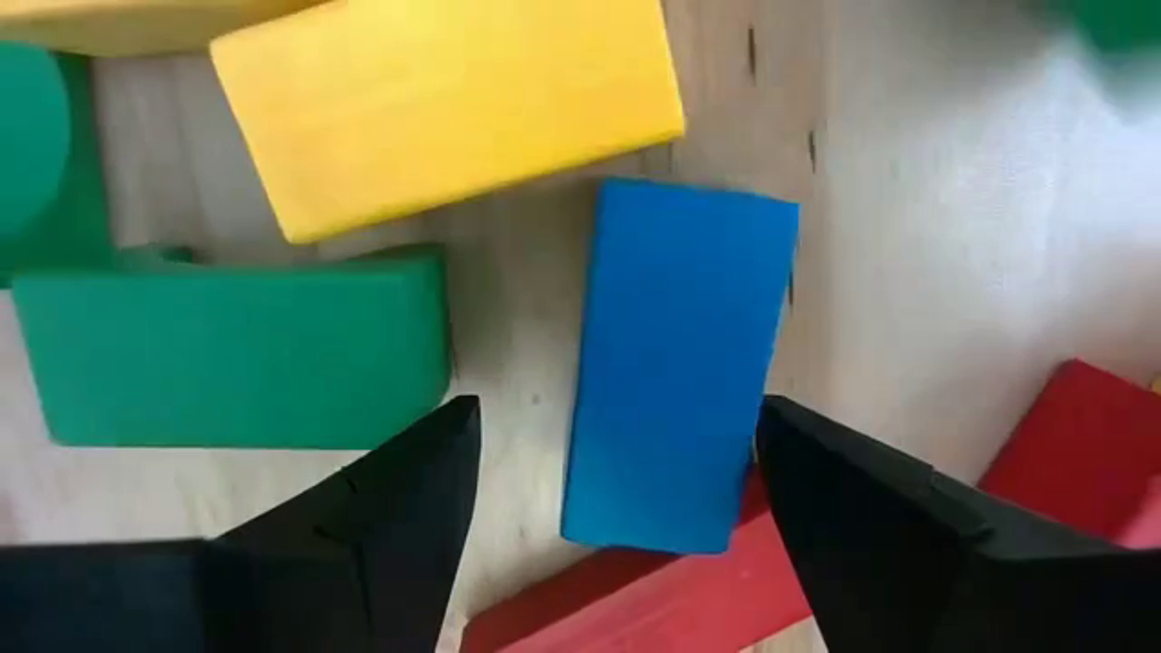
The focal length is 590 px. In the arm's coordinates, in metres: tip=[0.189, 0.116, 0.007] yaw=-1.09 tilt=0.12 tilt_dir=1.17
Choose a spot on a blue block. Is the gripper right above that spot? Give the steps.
Blue block: pixel (675, 365)
Where the gripper would land: (635, 428)
Gap right in the picture ≈ 0.006 m
Gap up in the picture ≈ 0.017 m
Picture right, in the arm's axes = (cos(yaw), sin(yaw)) = (cos(-1.09), sin(-1.09)) = (0.462, -0.887)
Picture up, in the arm's axes = (-sin(yaw), cos(yaw)) = (0.887, 0.462)
Move = gap right × picture right + gap up × picture up = 0.006 × (0.462, -0.887) + 0.017 × (0.887, 0.462) = (0.018, 0.003) m
New position = tip + move = (0.189, 0.116) + (0.018, 0.003) = (0.207, 0.119) m
Distance to move = √(0.018² + 0.003²) = 0.018 m
Lined up (within 0.02 m)? 0.018 < 0.02, so yes
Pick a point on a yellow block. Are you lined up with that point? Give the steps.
Yellow block: pixel (445, 98)
Where the gripper would land: (635, 428)
Gap right in the picture ≈ -0.029 m
Gap up in the picture ≈ 0.056 m
Picture right, in the arm's axes = (cos(yaw), sin(yaw)) = (cos(-1.09), sin(-1.09)) = (0.462, -0.887)
Picture up, in the arm's axes = (-sin(yaw), cos(yaw)) = (0.887, 0.462)
Move = gap right × picture right + gap up × picture up = -0.029 × (0.462, -0.887) + 0.056 × (0.887, 0.462) = (0.036, 0.052) m
New position = tip + move = (0.189, 0.116) + (0.036, 0.052) = (0.225, 0.168) m
Distance to move = √(0.036² + 0.052²) = 0.063 m
Lined up (within 0.02 m)? 0.063 ≥ 0.02, so no
